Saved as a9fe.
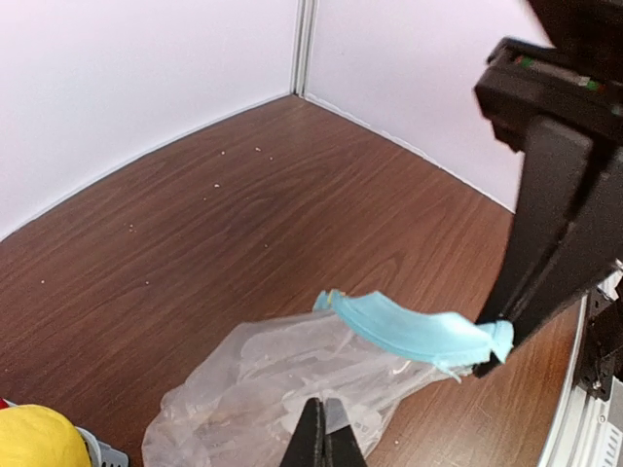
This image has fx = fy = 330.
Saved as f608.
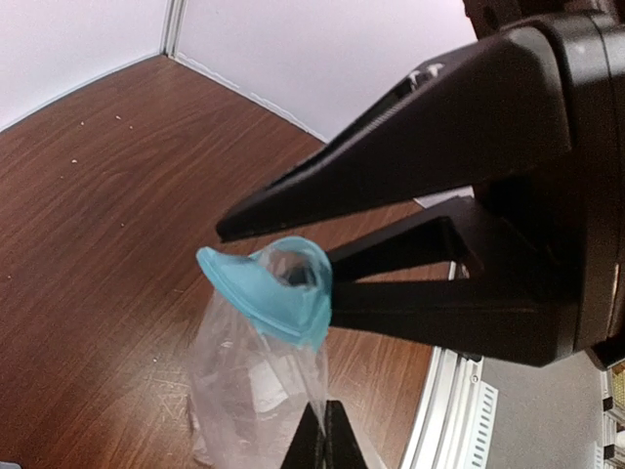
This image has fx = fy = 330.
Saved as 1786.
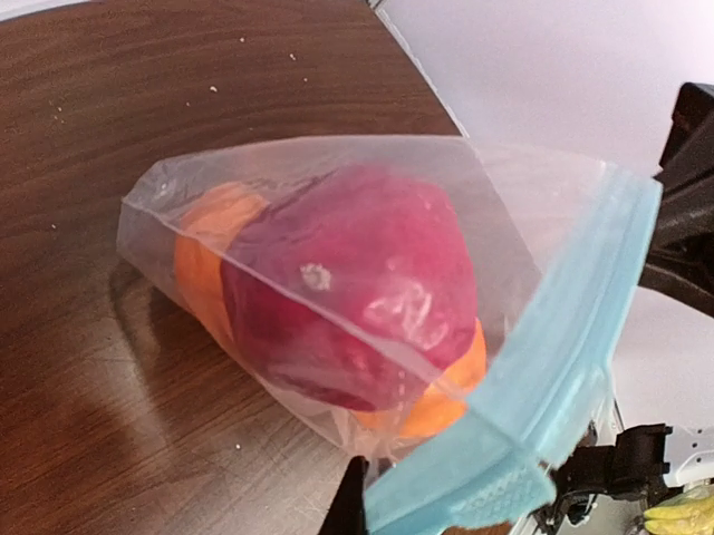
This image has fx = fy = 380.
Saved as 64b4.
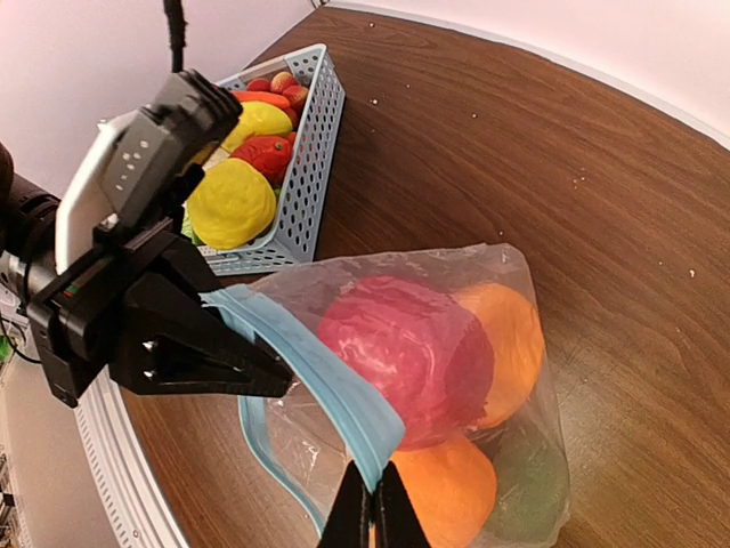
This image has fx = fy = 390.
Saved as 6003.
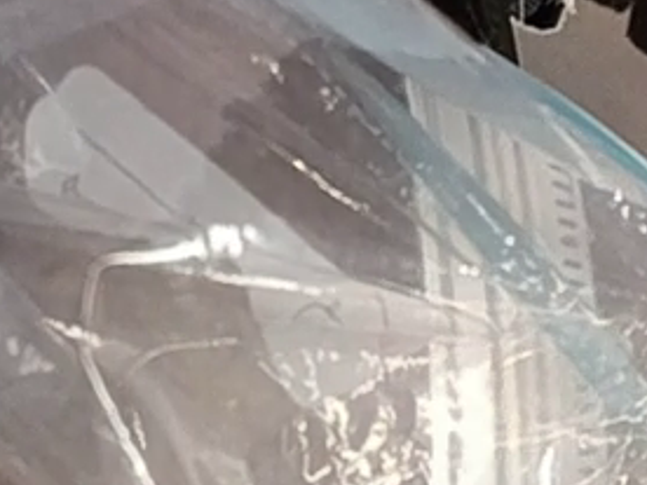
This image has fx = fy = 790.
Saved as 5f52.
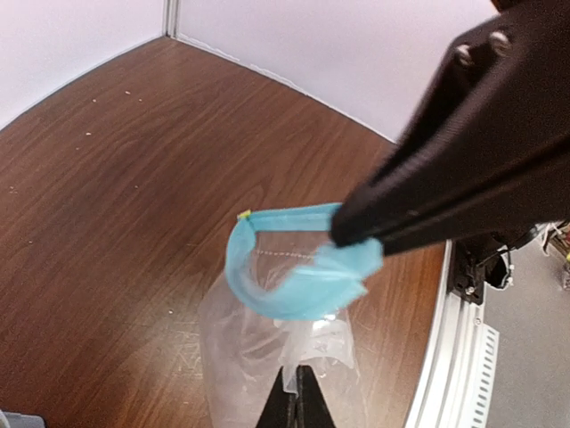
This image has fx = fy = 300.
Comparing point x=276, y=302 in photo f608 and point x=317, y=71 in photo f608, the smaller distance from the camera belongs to point x=276, y=302 in photo f608.
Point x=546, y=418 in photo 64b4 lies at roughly twenty-six centimetres from the camera.
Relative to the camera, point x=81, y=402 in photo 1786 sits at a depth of seventeen centimetres.
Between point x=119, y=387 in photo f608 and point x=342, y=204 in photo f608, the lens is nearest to point x=342, y=204 in photo f608.
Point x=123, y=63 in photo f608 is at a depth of fifty-one centimetres.
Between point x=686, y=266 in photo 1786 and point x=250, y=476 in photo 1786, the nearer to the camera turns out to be point x=686, y=266 in photo 1786.
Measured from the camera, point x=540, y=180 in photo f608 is six centimetres away.
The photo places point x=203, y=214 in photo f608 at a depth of thirty-nine centimetres.
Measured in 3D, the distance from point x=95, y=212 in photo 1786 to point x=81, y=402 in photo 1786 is twelve centimetres.
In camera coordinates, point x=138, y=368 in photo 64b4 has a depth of fifteen centimetres.
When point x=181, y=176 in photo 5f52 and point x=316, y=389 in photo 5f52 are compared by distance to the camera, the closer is point x=316, y=389 in photo 5f52.
